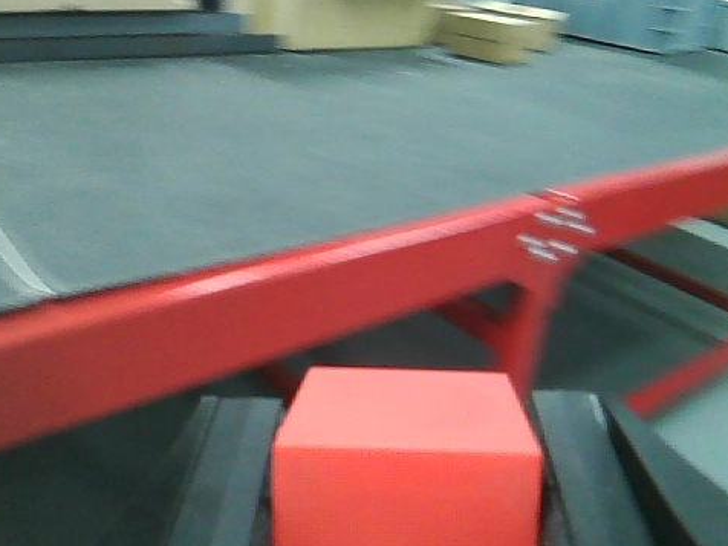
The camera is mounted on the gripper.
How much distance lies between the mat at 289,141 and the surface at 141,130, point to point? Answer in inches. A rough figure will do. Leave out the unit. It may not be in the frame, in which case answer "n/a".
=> 8
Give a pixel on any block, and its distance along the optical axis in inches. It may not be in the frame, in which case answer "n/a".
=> 409,502, 4 in
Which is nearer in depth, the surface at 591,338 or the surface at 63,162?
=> surface at 63,162
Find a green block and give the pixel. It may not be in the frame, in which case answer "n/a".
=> n/a
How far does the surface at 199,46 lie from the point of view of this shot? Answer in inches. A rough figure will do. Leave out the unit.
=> 59
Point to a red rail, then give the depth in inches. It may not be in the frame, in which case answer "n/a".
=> 213,318, 27 in
